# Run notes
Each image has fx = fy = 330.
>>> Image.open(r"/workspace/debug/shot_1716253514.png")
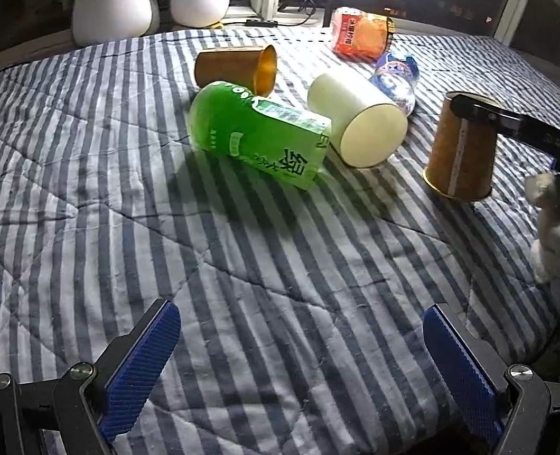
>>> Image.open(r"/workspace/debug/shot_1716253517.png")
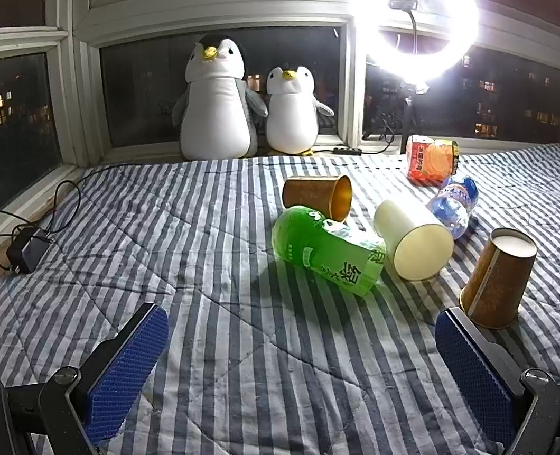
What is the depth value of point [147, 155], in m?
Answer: 0.795 meters
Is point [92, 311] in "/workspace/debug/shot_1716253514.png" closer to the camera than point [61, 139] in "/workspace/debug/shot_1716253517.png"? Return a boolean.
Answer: true
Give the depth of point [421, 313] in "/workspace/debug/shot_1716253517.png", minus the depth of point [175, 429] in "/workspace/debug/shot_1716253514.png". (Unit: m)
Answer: 0.144 meters
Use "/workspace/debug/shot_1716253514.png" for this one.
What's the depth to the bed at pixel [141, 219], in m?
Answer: 0.248 meters
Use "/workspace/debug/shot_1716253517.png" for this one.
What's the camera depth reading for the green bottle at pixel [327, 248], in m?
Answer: 0.333 meters
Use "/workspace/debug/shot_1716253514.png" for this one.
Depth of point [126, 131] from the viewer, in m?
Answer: 0.317 meters
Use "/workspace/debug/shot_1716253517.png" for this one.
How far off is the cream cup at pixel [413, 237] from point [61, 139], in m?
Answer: 0.863 meters
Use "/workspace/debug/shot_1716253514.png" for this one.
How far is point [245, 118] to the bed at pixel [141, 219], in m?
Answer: 0.119 meters
